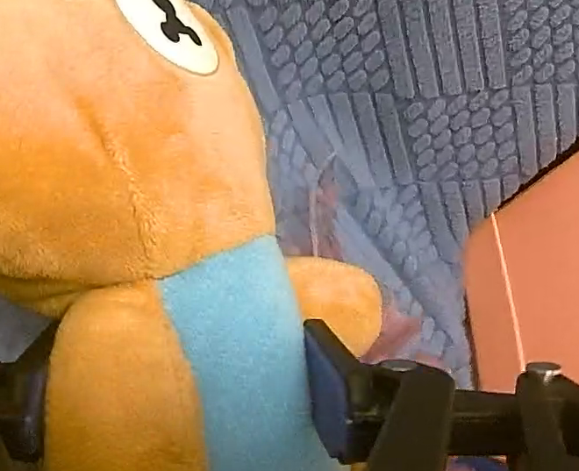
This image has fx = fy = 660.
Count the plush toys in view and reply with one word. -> One
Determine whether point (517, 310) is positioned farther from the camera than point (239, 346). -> Yes.
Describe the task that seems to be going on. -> A gripper seems to be picking up or placing a stuffed toy.
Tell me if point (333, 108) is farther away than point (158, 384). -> Yes.
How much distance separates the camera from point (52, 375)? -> 0.110 m.
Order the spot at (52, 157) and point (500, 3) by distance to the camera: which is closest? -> The spot at (52, 157).
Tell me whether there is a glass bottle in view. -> No, there is no glass bottle in view.
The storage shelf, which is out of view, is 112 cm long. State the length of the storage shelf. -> 112 cm
